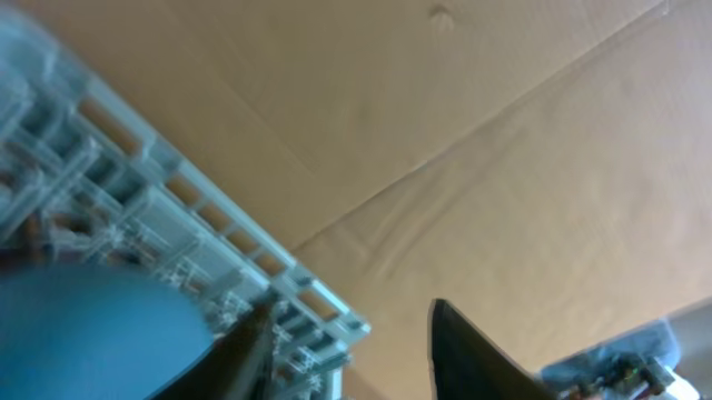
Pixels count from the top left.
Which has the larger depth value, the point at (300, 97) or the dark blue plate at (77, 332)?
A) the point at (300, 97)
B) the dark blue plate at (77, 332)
A) the point at (300, 97)

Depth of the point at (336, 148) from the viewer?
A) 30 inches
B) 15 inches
B) 15 inches

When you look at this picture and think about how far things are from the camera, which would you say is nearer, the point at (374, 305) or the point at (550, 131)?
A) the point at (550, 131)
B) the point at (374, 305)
A) the point at (550, 131)

